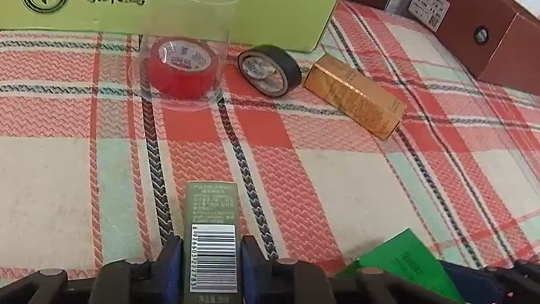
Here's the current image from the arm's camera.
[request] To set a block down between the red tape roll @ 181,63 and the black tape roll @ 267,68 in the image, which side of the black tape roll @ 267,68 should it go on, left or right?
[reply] left
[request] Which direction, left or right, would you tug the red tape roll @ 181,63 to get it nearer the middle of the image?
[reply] right
